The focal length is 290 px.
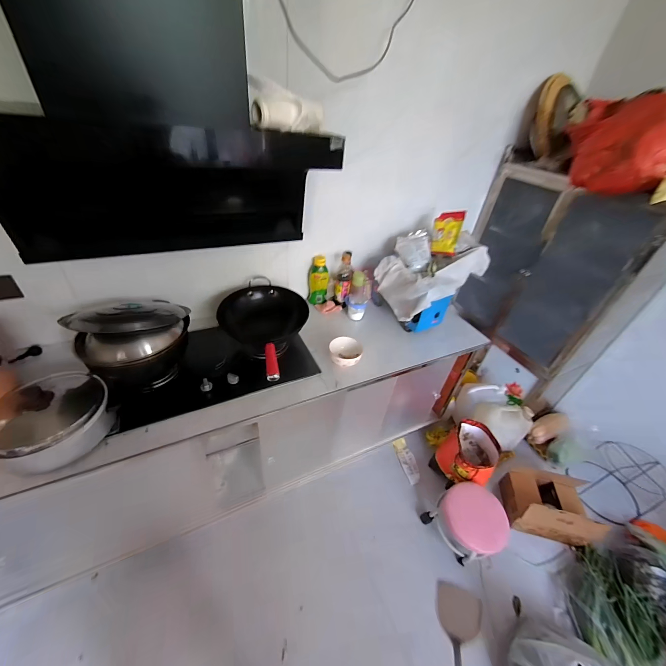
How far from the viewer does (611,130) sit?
105.9 centimetres

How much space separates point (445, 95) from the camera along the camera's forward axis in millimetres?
1446

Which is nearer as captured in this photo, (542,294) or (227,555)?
(227,555)

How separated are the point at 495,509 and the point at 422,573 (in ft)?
1.51

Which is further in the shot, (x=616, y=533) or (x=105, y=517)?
(x=616, y=533)

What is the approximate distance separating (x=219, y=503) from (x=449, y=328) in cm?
137.2

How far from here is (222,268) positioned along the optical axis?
1.34 metres

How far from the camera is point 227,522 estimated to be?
1.35 m

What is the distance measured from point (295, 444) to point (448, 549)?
89.7 cm

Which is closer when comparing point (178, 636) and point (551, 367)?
point (178, 636)

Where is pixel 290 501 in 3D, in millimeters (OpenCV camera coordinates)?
(-230, 903, 1573)

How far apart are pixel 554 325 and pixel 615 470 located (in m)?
0.84

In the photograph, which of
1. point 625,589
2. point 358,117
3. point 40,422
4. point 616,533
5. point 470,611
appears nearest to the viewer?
point 470,611

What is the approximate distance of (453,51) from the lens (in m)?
1.34

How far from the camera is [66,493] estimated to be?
3.143 feet

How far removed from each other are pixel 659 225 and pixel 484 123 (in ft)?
2.86

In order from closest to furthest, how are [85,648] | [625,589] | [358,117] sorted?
[85,648]
[625,589]
[358,117]

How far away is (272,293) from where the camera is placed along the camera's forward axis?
1.23 meters

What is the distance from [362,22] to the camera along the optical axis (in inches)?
36.94

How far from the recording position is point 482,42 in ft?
4.24

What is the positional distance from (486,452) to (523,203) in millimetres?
1255

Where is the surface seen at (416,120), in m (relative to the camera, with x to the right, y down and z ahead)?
(0.444, -1.122, 1.551)

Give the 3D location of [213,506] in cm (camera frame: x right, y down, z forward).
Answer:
(-54.4, 79.0, 133.6)
